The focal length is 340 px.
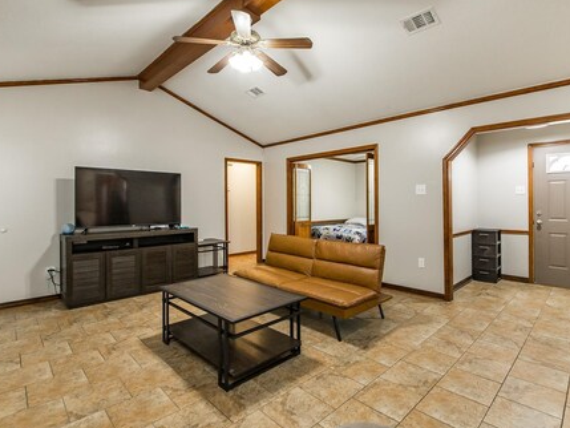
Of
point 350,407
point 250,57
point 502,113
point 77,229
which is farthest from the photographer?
point 77,229

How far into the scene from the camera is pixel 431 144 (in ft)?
14.0

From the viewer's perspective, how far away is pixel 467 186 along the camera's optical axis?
4.94 m

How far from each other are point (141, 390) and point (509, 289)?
4710 mm

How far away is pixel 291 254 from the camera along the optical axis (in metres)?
4.28

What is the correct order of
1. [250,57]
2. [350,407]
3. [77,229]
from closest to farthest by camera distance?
[350,407] < [250,57] < [77,229]

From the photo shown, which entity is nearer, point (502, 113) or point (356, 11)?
point (356, 11)

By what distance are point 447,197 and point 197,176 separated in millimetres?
3966

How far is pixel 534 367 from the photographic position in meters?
2.57

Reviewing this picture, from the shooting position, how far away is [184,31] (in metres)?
3.48

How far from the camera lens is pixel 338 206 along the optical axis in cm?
879

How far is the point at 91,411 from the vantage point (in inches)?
87.6

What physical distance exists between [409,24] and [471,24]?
51cm

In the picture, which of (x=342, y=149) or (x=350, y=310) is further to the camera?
(x=342, y=149)

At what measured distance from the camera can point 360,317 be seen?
3.69 m

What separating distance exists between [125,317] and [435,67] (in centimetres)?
435

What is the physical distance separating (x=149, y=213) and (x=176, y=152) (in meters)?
1.18

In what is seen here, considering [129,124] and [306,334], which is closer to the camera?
[306,334]

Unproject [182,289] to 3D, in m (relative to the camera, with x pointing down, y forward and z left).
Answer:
(0.66, 3.09, 0.90)

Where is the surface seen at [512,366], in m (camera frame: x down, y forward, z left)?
(1.18, 2.59, -1.77)

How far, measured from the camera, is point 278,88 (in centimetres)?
461

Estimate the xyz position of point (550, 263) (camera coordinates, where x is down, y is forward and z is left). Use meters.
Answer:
(0.70, 4.69, -3.82)

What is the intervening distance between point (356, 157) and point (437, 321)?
5.89m
